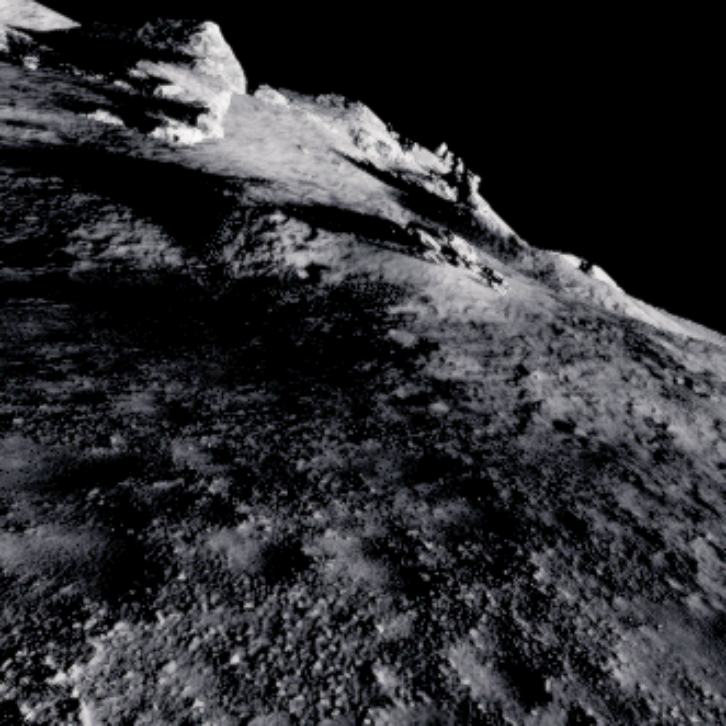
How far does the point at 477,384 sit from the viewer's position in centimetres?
1625

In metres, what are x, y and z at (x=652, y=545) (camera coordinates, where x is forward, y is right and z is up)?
(7.98, 3.50, -2.20)

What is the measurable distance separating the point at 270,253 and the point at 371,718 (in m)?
23.6

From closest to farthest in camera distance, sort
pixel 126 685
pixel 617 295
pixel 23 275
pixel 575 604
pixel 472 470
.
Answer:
1. pixel 126 685
2. pixel 575 604
3. pixel 472 470
4. pixel 23 275
5. pixel 617 295

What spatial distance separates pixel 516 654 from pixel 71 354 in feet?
27.0

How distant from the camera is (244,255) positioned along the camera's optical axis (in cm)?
2546

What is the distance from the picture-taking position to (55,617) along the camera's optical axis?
4.15 m

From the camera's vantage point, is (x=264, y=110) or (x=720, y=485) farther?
(x=264, y=110)

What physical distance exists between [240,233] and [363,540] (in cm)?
2208

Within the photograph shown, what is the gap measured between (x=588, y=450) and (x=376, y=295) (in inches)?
553

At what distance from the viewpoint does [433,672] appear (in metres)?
4.38

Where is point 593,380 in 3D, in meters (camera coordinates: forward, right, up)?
(21.15, 7.27, -0.56)

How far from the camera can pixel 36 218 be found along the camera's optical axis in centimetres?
2335

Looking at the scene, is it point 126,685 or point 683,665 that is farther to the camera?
point 683,665

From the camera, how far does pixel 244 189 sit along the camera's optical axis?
34080 millimetres

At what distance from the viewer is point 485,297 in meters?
30.0

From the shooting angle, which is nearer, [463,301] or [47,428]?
[47,428]

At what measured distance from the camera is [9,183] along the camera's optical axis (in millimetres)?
26771

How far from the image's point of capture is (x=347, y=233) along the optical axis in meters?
31.8

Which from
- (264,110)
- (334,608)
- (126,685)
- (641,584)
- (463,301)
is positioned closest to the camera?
(126,685)

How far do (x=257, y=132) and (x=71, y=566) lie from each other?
203 feet

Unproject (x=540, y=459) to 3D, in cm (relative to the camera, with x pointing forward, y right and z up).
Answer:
(1093, 289, -156)

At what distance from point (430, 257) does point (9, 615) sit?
96.7 feet
